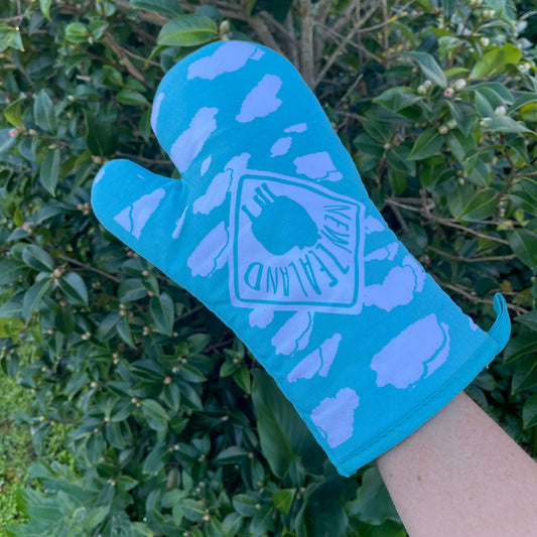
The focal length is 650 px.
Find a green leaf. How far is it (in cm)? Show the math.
Position in the image: (281, 428)
Edges: (252, 371), (311, 471)
Apparent size = √((311 − 252)² + (471 − 371)²) = 116 px
True size ≈ 11.3 cm
Distance from the camera = focal length × true size / apparent size = 650 × 11.3 / 116 = 63.3 cm
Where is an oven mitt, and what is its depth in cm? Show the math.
Position in the image: (294, 253)
Edges: (161, 84), (424, 419)
Apparent size = √((424 − 161)² + (419 − 84)²) = 426 px
True size ≈ 28.4 cm
Distance from the camera = focal length × true size / apparent size = 650 × 28.4 / 426 = 43.3 cm
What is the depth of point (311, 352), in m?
0.426
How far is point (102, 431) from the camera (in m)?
0.683
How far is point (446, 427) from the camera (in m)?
0.415
